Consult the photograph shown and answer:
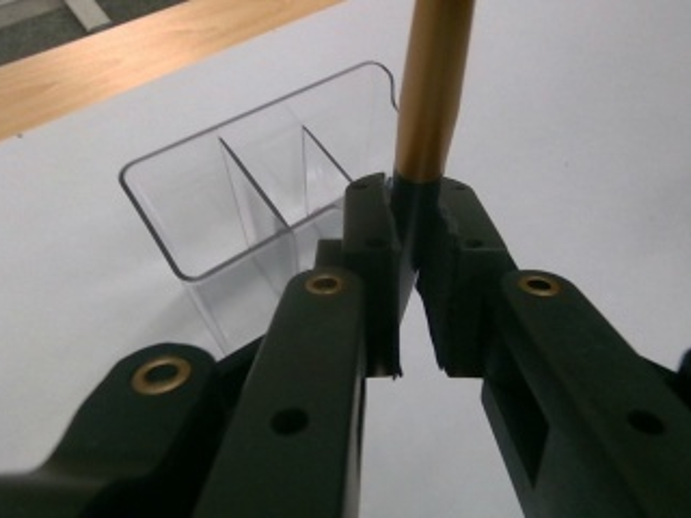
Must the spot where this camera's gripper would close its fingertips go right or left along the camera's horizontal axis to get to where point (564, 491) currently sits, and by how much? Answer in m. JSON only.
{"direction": "right", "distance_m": 0.017}

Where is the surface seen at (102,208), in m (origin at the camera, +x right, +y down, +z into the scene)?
(-0.148, -0.031, 0.297)

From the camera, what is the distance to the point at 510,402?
0.082 meters

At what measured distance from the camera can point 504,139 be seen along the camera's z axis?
338 mm

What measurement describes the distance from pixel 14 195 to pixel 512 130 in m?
0.335

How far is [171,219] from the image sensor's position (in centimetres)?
22.2

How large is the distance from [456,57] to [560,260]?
242mm

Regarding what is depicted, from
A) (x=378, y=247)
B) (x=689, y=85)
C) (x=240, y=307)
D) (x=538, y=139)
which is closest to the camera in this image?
(x=378, y=247)

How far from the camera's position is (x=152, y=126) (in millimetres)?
329

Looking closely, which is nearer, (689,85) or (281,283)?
(281,283)

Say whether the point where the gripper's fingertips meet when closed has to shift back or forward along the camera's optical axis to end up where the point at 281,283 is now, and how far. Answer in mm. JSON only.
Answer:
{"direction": "forward", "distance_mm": 101}

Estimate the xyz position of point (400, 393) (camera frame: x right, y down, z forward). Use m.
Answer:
(0.030, 0.072, 0.247)

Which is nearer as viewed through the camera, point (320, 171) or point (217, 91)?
point (320, 171)

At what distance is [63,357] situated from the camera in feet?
0.825

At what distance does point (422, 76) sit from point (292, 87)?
28.9 centimetres

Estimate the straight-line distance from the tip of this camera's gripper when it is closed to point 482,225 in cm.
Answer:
2.0

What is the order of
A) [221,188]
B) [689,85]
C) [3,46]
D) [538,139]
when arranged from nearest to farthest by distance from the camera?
[221,188]
[538,139]
[689,85]
[3,46]

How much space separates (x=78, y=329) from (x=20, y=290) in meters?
0.043

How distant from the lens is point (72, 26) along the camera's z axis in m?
1.289

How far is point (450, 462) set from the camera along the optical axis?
0.231 metres

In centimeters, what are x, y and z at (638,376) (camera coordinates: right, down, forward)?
(3.9, 1.6, 5.9)

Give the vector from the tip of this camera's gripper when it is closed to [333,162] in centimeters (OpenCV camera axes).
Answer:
(-1.7, -4.0, 11.2)

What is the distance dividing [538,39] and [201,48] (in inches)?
11.36

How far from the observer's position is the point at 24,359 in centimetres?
25.0

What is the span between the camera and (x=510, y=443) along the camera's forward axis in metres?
0.079

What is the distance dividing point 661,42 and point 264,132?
40.1 centimetres

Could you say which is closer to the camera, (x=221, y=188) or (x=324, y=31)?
(x=221, y=188)
